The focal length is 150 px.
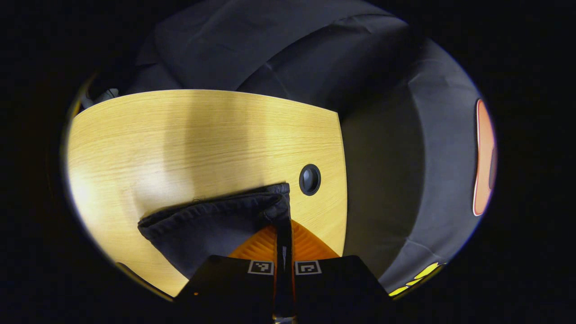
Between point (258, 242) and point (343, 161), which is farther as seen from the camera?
point (343, 161)

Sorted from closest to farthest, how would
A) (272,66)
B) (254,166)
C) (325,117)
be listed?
1. (254,166)
2. (325,117)
3. (272,66)

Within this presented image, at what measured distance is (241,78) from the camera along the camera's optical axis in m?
0.431

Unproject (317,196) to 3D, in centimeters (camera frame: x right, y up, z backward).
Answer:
(6.0, -7.2, -28.0)

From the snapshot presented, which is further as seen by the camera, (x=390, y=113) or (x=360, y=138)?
(x=360, y=138)

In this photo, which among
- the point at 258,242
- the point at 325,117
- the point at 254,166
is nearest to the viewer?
the point at 258,242

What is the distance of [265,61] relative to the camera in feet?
1.271

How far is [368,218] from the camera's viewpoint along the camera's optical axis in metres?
0.343

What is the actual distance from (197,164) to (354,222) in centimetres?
44.1

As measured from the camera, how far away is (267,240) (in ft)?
0.338

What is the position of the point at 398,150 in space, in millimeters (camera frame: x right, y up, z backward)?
(249, 37, -253)

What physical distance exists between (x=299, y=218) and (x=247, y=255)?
175 millimetres

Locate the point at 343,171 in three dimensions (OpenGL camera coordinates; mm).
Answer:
(148, -20, -363)

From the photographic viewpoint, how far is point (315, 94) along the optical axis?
0.406 m

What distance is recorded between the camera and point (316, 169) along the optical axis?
0.887ft

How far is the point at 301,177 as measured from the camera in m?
0.245

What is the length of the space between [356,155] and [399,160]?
4.83 inches

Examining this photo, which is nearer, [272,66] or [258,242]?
[258,242]

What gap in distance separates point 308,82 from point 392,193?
45.9 centimetres

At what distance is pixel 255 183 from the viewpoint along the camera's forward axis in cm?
18.4

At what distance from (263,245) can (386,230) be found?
0.376 meters

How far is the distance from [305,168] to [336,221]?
0.709ft

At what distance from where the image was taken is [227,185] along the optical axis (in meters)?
0.157
